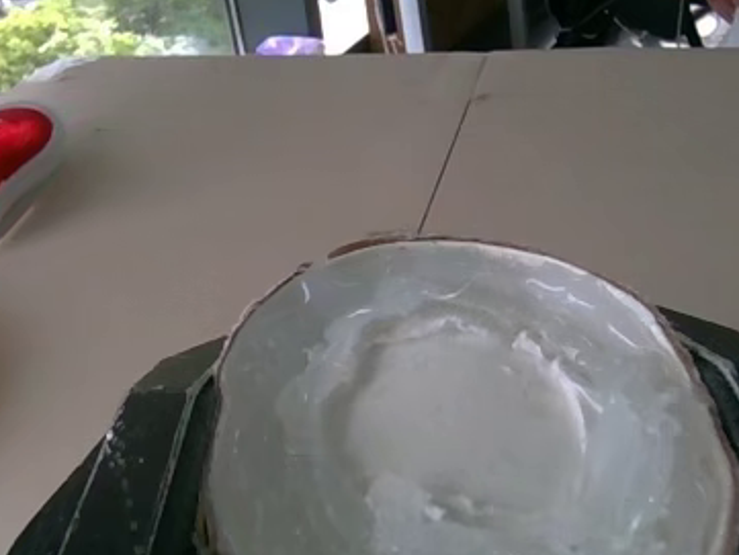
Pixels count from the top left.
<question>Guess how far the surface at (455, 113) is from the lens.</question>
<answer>0.529 m.</answer>
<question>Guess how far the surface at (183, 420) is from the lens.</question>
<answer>0.071 m.</answer>
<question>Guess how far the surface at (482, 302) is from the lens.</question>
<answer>0.085 m.</answer>
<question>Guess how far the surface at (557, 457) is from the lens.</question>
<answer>0.070 m.</answer>
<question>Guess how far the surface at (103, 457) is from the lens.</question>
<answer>0.069 m.</answer>
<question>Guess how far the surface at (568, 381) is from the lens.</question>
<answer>0.076 m.</answer>
